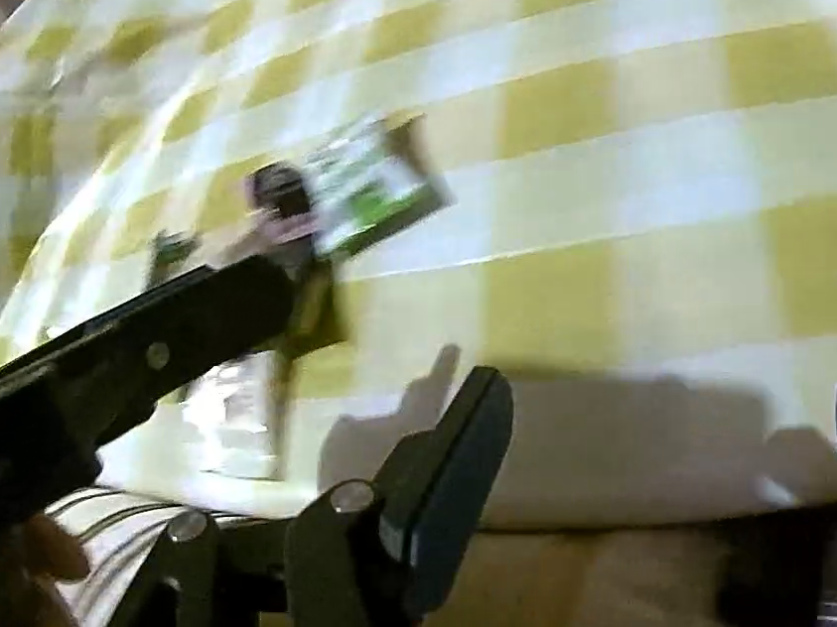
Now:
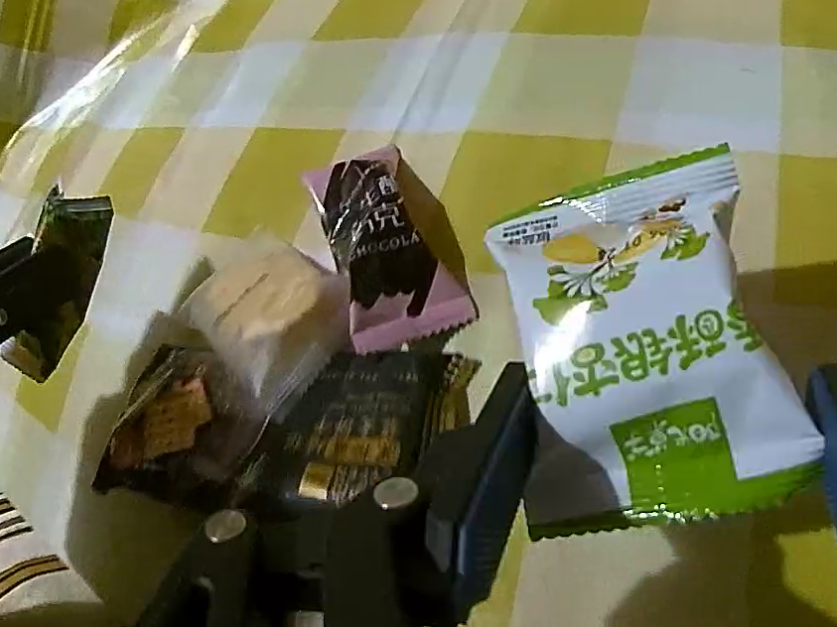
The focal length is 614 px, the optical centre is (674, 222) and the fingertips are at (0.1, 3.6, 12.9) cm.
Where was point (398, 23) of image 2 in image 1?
[293, 84]
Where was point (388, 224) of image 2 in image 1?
[291, 189]
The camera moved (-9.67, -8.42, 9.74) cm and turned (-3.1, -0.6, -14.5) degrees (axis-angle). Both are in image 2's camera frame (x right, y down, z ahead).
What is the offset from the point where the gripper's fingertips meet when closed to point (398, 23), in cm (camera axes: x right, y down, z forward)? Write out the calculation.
Match in image 1: (293, 84)
Lens distortion: too large to triangulate
Estimated depth ≈ 25.3 cm
Right of the camera ≈ -12.8 cm
Down from the camera ≈ -9.2 cm
From the fingertips = (right, down, depth) − fingertips = (-12.8, -9.2, 25.3) − (0.1, 3.6, 12.9) = (-12.9, -12.8, 12.4) cm
Between the fingers? no
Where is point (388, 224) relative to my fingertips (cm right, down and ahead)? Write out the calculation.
Match in image 1: (291, 189)
Lens distortion: too large to triangulate
Estimated depth ≈ 16.9 cm
Right of the camera ≈ -8.5 cm
Down from the camera ≈ 0.1 cm
From the fingertips = (right, down, depth) − fingertips = (-8.5, 0.1, 16.9) − (0.1, 3.6, 12.9) = (-8.6, -3.5, 4.0) cm
Between the fingers? no
